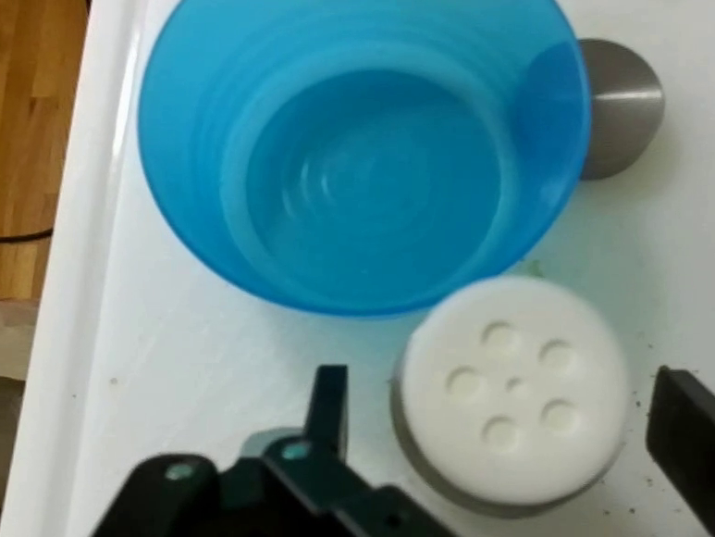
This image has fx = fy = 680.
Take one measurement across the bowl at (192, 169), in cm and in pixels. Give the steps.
Real size ≈ 11.3 cm
Edge pixels: (140, 154), (585, 154)
Size in pixels = 585 − 140 = 445 px
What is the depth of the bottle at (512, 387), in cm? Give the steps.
Real size ≈ 3.9 cm
Edge pixels: (463, 288), (567, 496)
Size in pixels = √((567 − 463)² + (496 − 288)²) = 233 px
Distance from the camera = focal length × real size / size in pixels = 680 × 3.9 / 233 = 11.4 cm
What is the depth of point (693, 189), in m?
0.217
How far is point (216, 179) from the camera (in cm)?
21.3
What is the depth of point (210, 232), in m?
0.192
